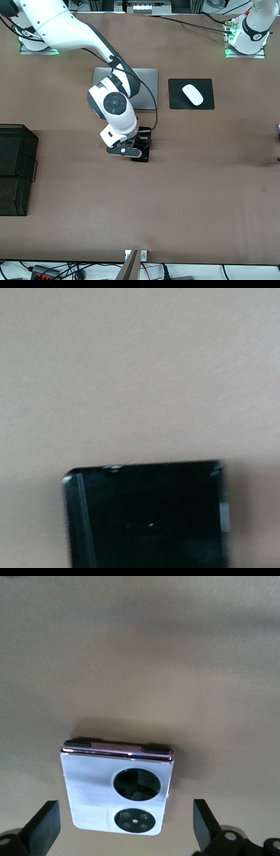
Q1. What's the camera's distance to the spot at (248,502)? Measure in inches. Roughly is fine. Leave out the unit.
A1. 7

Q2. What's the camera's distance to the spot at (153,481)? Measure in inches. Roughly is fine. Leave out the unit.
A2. 7

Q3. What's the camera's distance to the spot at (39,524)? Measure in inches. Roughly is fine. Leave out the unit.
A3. 8

